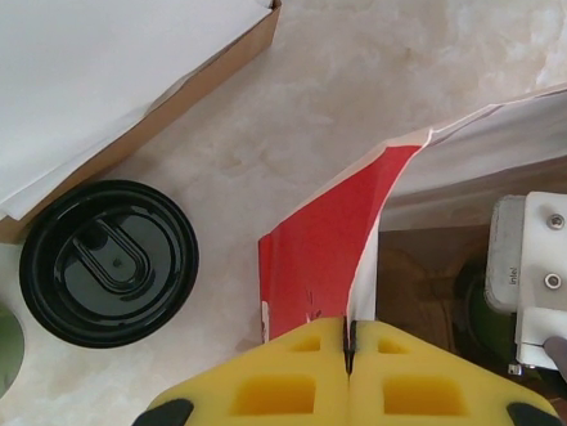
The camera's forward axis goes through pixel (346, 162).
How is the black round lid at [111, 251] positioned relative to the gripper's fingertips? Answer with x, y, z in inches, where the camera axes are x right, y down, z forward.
(-5.3, 0.6, 7.5)
